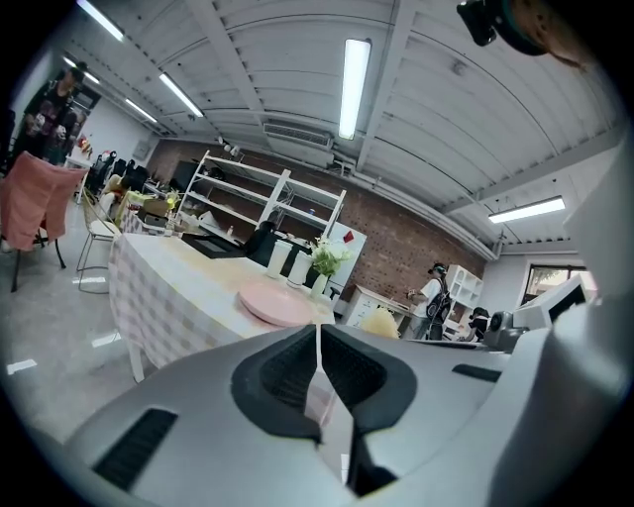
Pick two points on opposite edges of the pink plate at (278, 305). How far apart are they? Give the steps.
Actual size ≈ 23.1 cm
Opposite edges: (239, 292), (312, 315)
Size in pixels = √((312 - 239)² + (315 - 292)²) = 77 px
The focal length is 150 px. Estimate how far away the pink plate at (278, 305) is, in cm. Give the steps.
Depth = focal length × actual size / size in pixels = 150 × 23.1 / 77 = 45.0 cm
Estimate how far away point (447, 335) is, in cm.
191.7
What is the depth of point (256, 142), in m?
2.93
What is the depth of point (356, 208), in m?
2.76
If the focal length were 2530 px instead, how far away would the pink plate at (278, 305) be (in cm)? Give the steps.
Depth = focal length × actual size / size in pixels = 2530 × 23.1 / 77 = 759.0 cm
